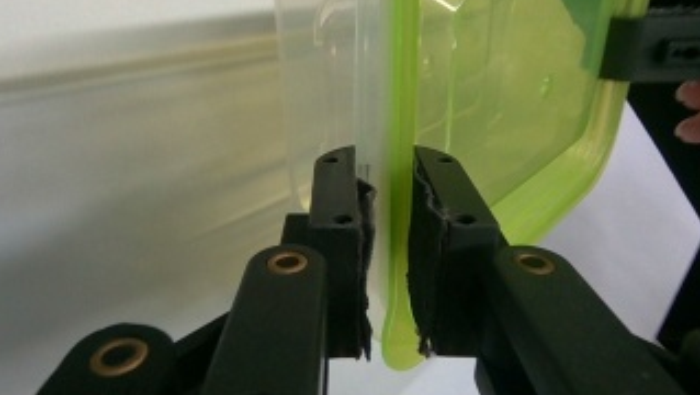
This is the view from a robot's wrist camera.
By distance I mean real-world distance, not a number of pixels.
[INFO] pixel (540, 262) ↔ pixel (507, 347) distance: 1.4 centimetres
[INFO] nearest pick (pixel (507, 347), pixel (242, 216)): pixel (507, 347)
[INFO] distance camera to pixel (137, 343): 5.9 centimetres
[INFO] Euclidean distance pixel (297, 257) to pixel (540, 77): 14.9 centimetres
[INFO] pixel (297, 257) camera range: 7.2 centimetres
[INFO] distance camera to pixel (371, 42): 8.9 centimetres
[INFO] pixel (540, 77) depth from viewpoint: 18.4 centimetres
